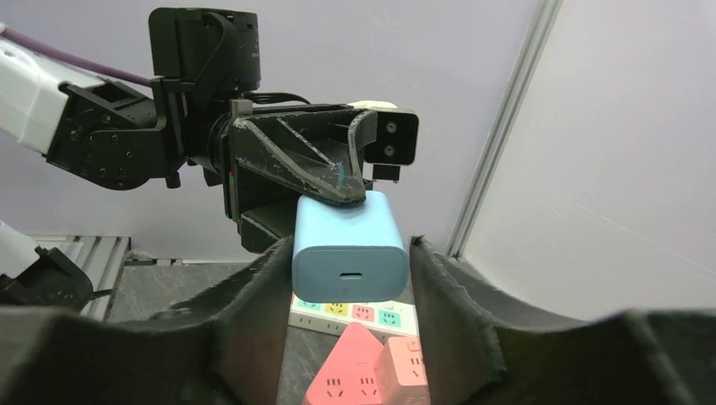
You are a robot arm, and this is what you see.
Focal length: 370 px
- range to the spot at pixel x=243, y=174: 18.8 cm
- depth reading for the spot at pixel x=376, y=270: 13.1 cm
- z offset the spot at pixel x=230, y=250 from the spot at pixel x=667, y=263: 19.7 cm
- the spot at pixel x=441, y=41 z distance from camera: 69.3 cm
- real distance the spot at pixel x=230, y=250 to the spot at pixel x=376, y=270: 65.4 cm
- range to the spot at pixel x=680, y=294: 51.5 cm
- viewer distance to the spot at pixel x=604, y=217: 61.4 cm
